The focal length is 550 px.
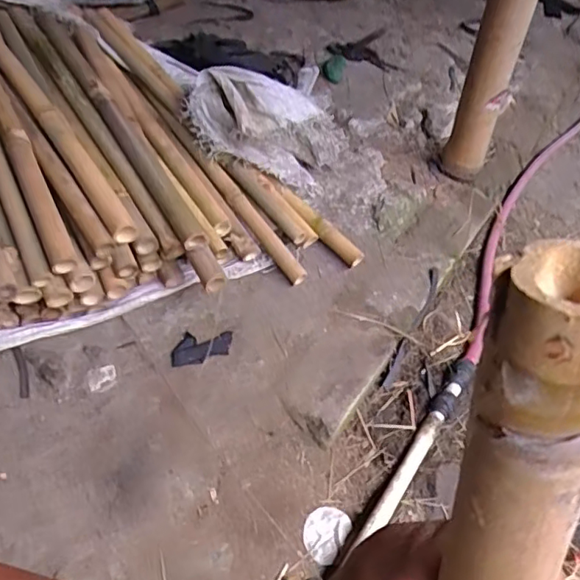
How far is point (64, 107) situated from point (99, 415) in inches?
16.81

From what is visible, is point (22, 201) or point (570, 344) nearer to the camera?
point (570, 344)

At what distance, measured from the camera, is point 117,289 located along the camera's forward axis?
0.72 meters

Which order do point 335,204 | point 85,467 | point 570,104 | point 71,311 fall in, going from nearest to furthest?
1. point 85,467
2. point 71,311
3. point 335,204
4. point 570,104

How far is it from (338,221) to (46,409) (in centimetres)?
55.7

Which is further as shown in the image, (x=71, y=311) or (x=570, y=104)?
(x=570, y=104)

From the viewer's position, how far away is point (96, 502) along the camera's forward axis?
600 mm

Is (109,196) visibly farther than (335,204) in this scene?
No

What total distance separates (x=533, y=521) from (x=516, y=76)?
1597mm

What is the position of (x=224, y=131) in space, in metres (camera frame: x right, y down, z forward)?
(-0.110, -0.264, 0.925)

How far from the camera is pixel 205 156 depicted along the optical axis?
91.8 cm

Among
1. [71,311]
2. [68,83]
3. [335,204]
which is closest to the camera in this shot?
[71,311]

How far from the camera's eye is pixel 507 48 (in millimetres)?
972

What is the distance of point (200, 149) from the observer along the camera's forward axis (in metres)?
0.91

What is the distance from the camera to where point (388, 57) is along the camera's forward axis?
4.790ft

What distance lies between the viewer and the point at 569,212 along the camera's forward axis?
120.8 cm

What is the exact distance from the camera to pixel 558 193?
1244mm

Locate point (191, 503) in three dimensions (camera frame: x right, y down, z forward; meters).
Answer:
(-0.114, 0.247, 0.625)

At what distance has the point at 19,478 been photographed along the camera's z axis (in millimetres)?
603

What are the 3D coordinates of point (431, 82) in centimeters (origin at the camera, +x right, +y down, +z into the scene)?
(34.7, -50.7, 135.2)

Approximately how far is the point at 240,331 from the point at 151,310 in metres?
0.13

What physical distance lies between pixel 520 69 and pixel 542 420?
1627 millimetres

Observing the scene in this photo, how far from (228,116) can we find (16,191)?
38.2cm
